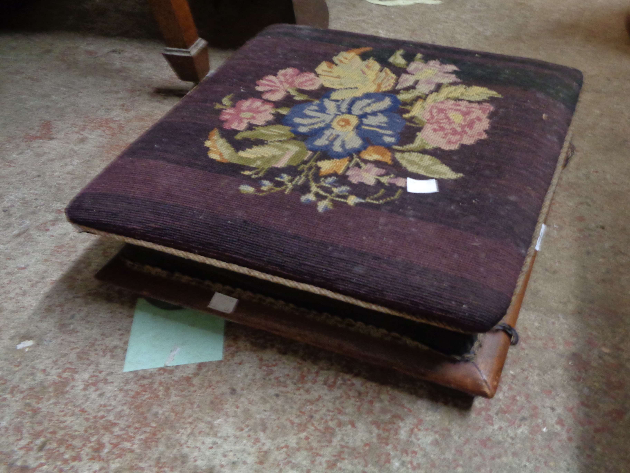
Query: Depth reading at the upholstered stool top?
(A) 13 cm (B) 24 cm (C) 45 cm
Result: C
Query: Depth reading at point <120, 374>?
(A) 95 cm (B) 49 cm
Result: B
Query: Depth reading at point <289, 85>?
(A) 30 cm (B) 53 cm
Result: B
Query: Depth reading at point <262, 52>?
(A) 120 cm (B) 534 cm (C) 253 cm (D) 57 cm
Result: D
